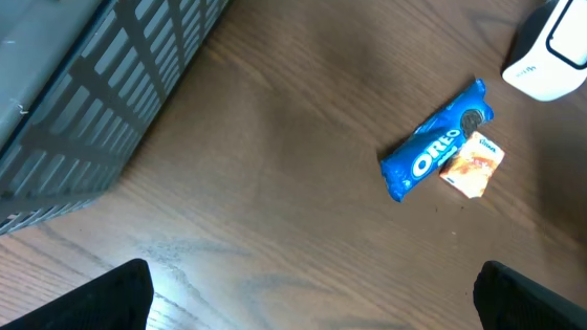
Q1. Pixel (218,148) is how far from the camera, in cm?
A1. 39.0 cm.

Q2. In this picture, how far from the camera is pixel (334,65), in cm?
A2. 42.7 cm.

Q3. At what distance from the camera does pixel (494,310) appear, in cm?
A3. 8.5 cm.

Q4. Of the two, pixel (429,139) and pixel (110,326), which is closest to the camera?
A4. Pixel (110,326).

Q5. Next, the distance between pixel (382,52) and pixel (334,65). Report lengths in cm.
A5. 7.0 cm.

